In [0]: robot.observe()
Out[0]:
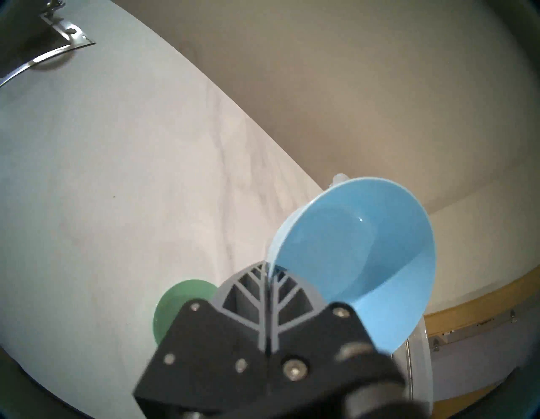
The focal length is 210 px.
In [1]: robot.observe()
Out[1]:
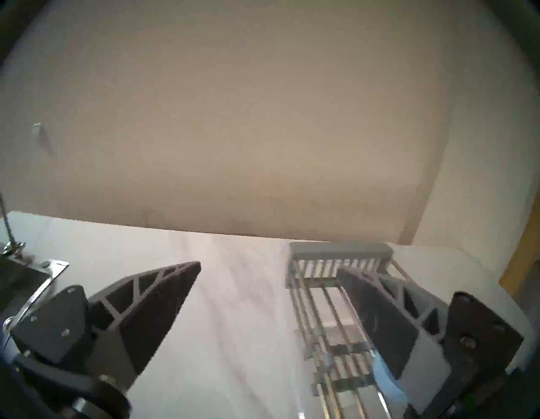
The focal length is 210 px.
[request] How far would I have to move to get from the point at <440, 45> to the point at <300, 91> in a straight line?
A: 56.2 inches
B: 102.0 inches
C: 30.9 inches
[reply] C: 30.9 inches
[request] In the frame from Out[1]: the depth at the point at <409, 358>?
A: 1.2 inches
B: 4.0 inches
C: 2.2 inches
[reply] C: 2.2 inches
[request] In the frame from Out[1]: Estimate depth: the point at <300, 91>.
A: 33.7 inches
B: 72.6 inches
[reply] A: 33.7 inches
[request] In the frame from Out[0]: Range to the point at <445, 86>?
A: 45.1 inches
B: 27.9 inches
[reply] B: 27.9 inches
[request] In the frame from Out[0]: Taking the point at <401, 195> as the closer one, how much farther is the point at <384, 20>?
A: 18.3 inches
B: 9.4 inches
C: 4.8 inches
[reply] A: 18.3 inches
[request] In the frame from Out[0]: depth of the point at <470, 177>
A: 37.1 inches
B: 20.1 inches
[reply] A: 37.1 inches
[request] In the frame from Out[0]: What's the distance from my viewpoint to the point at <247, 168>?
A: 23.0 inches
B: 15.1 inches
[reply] A: 23.0 inches
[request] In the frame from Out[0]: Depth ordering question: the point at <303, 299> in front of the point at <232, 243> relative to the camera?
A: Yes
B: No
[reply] A: Yes
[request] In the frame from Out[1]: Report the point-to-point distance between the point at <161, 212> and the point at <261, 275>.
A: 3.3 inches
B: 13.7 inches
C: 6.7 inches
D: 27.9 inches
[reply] D: 27.9 inches
